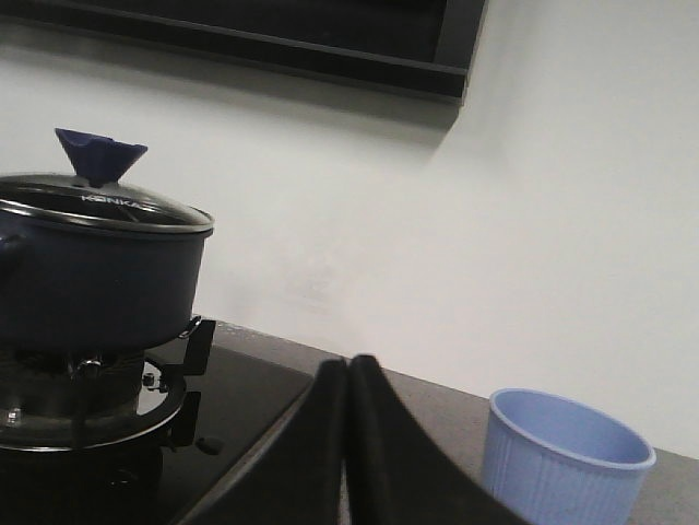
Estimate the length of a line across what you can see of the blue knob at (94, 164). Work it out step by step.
True size ~ 3.8 cm
Endpoints: (90, 186), (102, 135)
Size in pixels = sqrt((102 - 90)**2 + (186 - 135)**2) = 52 px
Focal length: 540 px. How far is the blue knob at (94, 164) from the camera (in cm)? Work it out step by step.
Depth = focal length * true size / size in pixels = 540 * 3.8 / 52 = 39.5 cm
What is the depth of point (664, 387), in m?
0.564
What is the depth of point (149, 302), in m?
0.353
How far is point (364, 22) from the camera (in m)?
0.568
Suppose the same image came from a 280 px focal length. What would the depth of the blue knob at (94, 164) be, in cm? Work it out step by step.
Depth = focal length * true size / size in pixels = 280 * 3.8 / 52 = 20.5 cm
